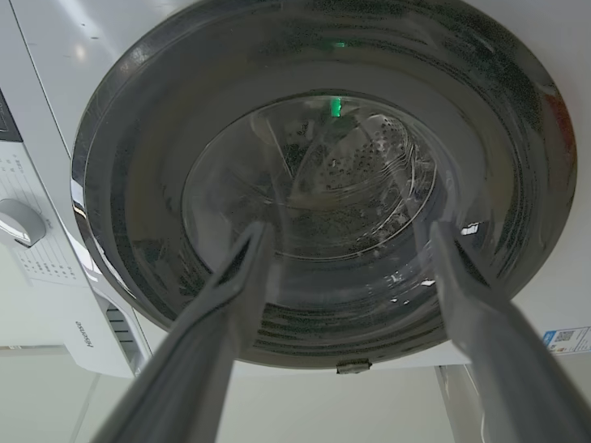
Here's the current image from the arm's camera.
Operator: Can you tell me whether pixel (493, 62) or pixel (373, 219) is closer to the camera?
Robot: Pixel (493, 62).
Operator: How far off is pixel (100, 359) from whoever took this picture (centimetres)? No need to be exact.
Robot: 62 centimeters.
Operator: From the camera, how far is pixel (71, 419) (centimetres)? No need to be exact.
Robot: 154 centimeters.
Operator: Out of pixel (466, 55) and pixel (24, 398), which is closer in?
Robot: Pixel (466, 55).
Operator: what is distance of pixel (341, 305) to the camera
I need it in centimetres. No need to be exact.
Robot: 54 centimeters.
